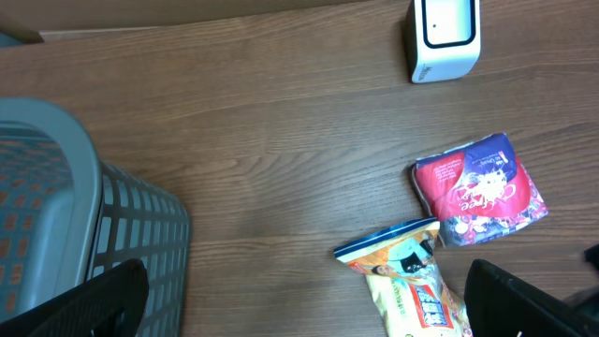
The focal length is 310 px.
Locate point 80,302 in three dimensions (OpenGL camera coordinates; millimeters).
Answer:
(-51, -31, -69)

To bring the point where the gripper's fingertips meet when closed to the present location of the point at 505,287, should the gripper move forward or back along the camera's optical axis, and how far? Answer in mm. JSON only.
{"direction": "back", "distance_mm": 23}

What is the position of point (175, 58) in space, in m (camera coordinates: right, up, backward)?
(-0.219, 0.193, -0.526)

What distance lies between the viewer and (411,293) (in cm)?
37.8

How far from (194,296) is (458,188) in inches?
15.90

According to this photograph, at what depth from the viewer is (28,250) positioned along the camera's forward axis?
1.395 ft

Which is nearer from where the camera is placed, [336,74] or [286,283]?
[286,283]

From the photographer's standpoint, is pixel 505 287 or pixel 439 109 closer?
pixel 505 287

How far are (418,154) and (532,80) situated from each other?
22.0 centimetres

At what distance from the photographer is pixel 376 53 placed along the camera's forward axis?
0.503 m

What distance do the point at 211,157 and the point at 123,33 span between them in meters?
0.292

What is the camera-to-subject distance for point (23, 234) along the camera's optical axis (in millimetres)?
417

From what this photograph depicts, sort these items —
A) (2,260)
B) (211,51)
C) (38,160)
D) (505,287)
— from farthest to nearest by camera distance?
(211,51), (2,260), (38,160), (505,287)

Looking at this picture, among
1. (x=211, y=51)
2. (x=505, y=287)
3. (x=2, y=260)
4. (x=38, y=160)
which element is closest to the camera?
(x=505, y=287)

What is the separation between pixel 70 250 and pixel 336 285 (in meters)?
0.338

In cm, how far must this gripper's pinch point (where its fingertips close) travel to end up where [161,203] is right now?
29.6

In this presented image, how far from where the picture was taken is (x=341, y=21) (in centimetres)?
51.7

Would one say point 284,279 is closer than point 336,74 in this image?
Yes

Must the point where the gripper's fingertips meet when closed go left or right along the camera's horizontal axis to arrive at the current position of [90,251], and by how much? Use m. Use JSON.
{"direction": "left", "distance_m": 0.139}

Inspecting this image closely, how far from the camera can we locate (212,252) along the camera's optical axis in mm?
461

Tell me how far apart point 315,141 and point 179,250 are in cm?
25.1

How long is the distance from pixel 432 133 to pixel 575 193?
220mm

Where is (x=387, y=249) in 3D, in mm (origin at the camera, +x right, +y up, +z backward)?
(108, -101, -383)

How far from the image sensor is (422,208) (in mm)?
452

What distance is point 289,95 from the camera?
49.9 cm

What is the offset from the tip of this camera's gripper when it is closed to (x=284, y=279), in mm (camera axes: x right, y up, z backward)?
(-25, -128, -351)

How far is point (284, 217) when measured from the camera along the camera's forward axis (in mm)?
463
